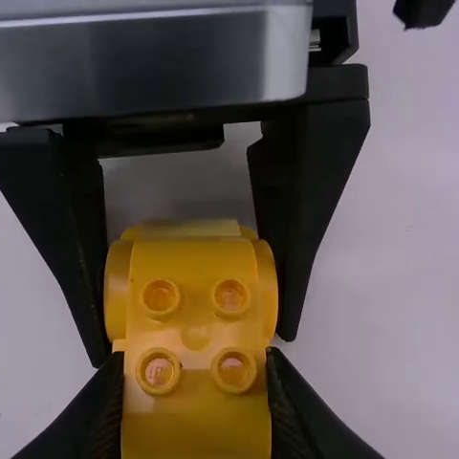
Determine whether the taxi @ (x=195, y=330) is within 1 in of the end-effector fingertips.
yes

